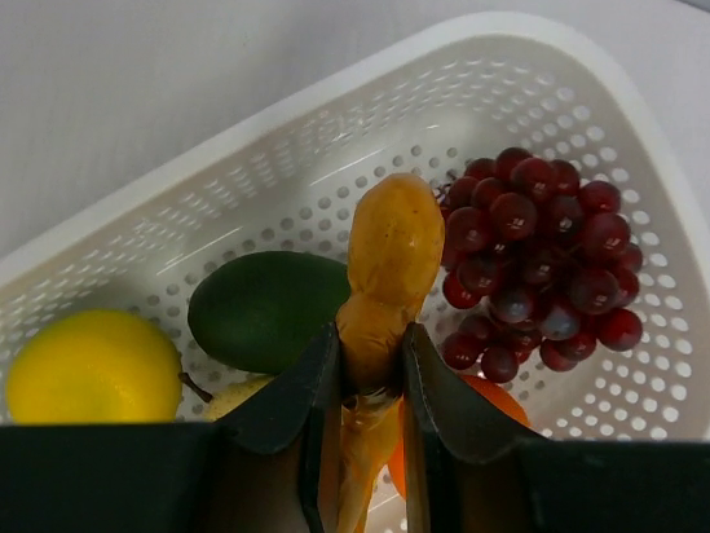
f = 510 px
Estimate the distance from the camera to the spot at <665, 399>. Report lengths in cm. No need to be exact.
25
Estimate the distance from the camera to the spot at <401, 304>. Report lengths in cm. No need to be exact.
13
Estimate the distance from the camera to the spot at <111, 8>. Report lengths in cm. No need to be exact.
26
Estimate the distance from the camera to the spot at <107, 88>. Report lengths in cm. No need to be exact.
27
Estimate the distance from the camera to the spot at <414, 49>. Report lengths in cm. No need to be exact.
20
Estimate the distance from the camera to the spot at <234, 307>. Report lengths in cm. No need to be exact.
23
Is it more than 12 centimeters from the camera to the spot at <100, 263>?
yep
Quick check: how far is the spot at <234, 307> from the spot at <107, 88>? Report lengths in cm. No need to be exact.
14
